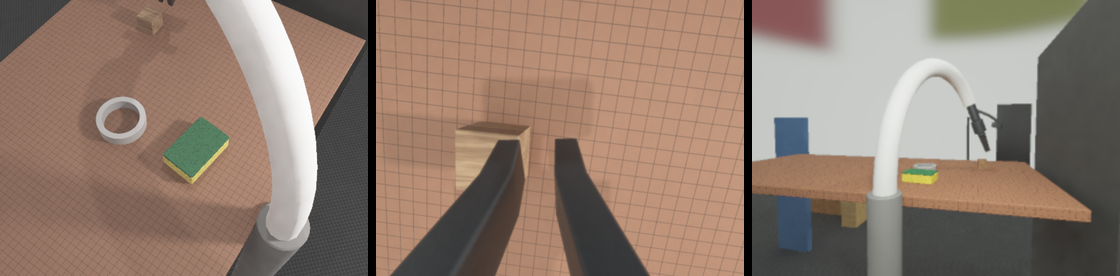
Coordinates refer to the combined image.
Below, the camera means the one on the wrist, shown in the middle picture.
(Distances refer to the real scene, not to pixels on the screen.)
The spot at column 559, row 32 and the spot at column 402, row 85 are 5.2 in apart.
In this image, the depth of the spot at column 598, row 183 is roughly 7.7 in.
Along the camera's viewing axis, the spot at column 582, row 51 is 6.9 in out.
